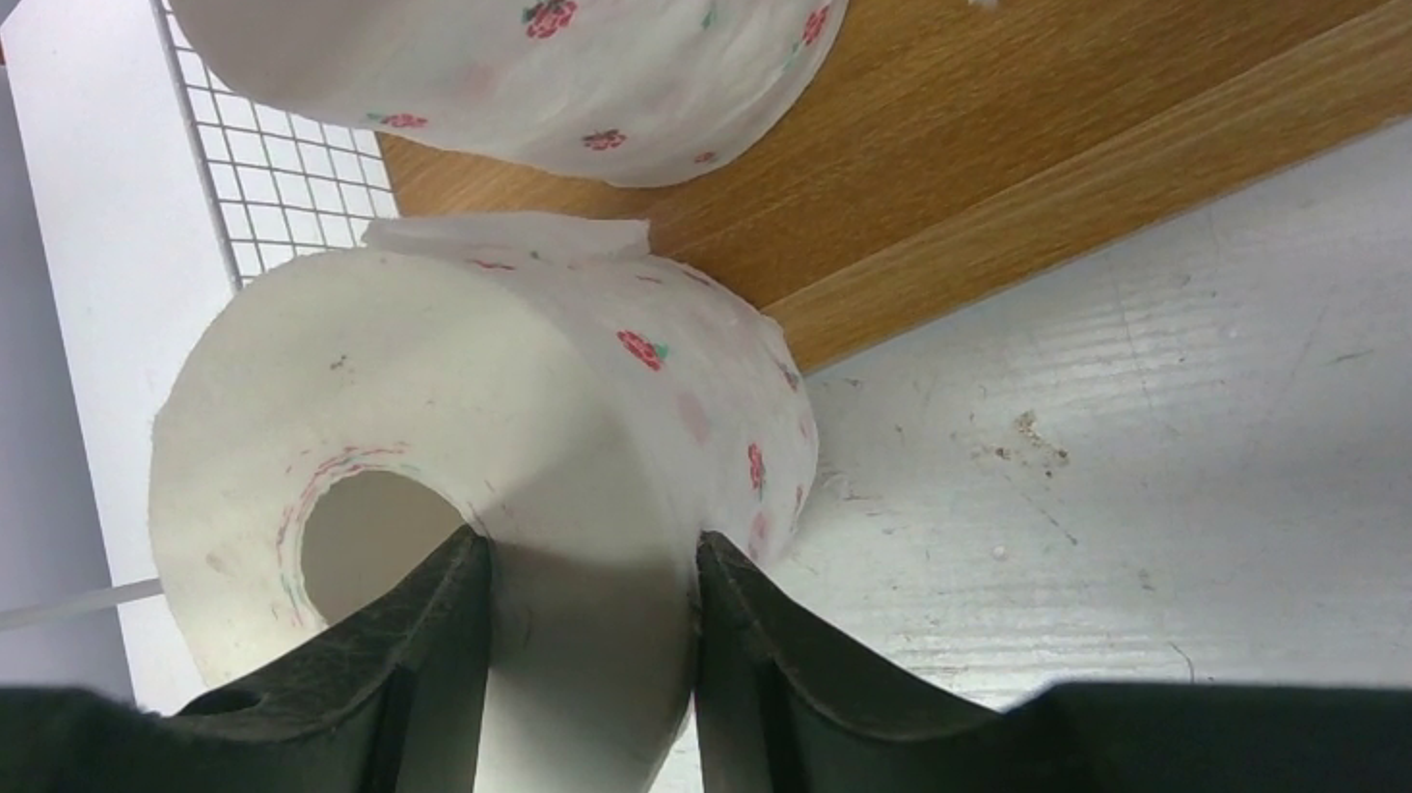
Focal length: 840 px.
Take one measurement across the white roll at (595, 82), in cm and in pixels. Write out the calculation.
Physical span ≈ 13.0 cm
Edge pixels: (226, 82), (807, 82)
Span in pixels = 807 - 226 = 581 px
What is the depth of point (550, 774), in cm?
13.8
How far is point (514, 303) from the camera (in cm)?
12.6
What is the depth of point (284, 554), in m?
0.149
